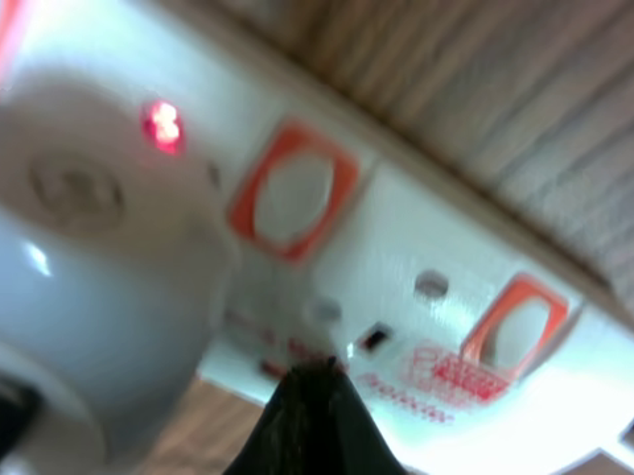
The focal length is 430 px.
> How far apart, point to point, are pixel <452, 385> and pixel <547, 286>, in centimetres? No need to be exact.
Roughly 3 cm in a straight line.
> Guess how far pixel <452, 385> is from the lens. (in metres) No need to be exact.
Somewhere near 0.09 m.
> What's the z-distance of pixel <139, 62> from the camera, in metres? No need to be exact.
The camera is 0.06 m from pixel <139, 62>.
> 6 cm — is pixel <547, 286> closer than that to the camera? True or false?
false
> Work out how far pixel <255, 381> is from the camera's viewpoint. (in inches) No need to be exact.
Approximately 4 in.
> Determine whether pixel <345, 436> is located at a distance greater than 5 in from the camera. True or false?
false
